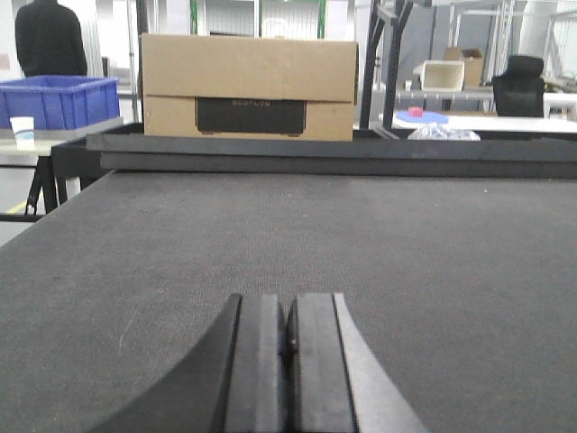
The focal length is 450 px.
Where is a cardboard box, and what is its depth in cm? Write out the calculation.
Location: (248, 86)
Endpoints: (143, 84), (356, 91)
Size in the image = √((356 − 143)² + (91 − 84)²) = 213 px
Actual size ≈ 45.8 cm
Distance from the camera = focal length × actual size ÷ size in the image = 450 × 45.8 ÷ 213 = 96.8 cm
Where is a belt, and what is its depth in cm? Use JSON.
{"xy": [406, 234], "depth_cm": 65.3}
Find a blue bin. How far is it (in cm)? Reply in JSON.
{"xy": [59, 99], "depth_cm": 147.2}
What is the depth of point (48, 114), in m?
1.484
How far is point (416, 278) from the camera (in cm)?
52.1
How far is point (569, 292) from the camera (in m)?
0.493
